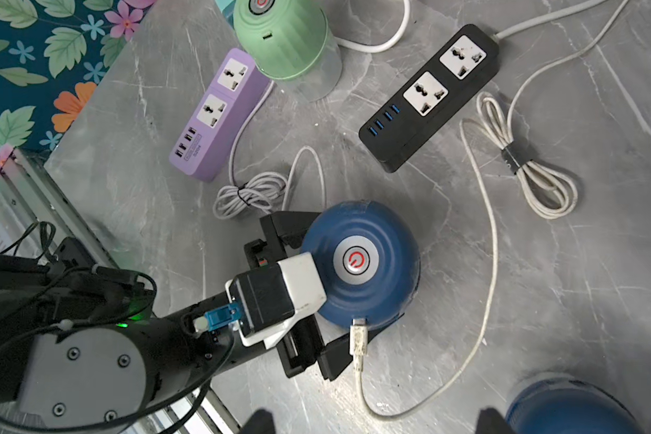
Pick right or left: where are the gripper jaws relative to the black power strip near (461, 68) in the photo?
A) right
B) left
B
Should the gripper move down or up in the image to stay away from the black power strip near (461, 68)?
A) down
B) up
A
